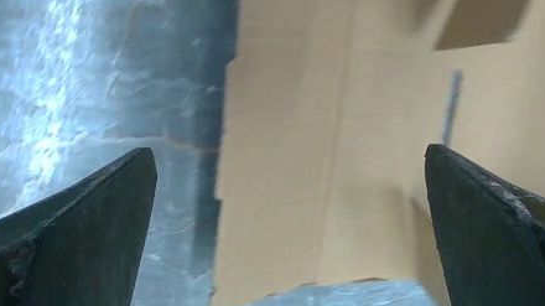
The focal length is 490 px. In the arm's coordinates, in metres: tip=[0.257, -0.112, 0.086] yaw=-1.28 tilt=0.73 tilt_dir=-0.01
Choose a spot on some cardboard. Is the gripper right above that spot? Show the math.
Cardboard: pixel (359, 20)
Spot straight below the gripper: (251, 119)
Offset right in the picture: about 0.057 m
Offset up in the picture: about 0.039 m
Picture right, in the arm's axes = (cos(yaw), sin(yaw)) = (cos(-1.28), sin(-1.28)) = (0.287, -0.958)
Picture up, in the arm's axes = (-sin(yaw), cos(yaw)) = (0.958, 0.287)
Move = offset right * picture right + offset up * picture up = 0.057 * (0.287, -0.958) + 0.039 * (0.958, 0.287) = (0.054, -0.043) m
Target = tip + move = (0.257, -0.112) + (0.054, -0.043) = (0.311, -0.155) m
Distance to move = sqrt(0.054^2 + (-0.043)^2) = 0.069 m
Lined up (within 0.02 m)? 0.069 >= 0.02, so no
